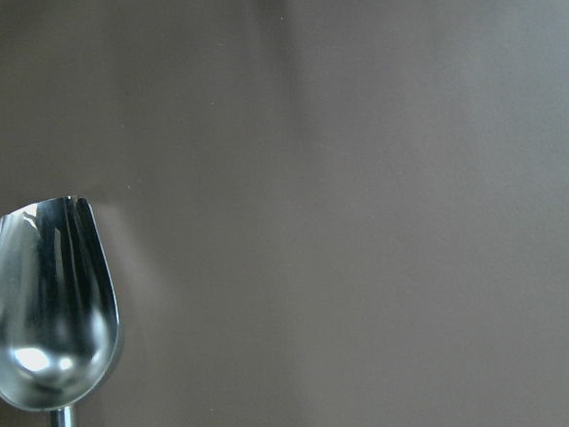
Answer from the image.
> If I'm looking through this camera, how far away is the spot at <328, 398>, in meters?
Approx. 0.336 m
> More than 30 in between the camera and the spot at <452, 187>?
No
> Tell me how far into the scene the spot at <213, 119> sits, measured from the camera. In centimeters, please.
Approx. 34.6 cm
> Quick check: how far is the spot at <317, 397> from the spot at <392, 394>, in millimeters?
Approx. 55 mm
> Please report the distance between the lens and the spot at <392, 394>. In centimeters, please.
Approx. 33.3 cm
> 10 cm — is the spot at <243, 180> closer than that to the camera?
No
